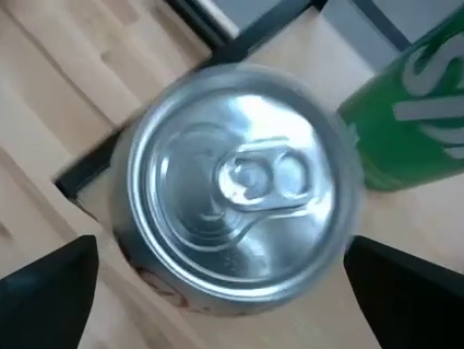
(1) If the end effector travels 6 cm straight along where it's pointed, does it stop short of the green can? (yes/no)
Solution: No.
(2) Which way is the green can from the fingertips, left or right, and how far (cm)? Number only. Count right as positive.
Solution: +8.4
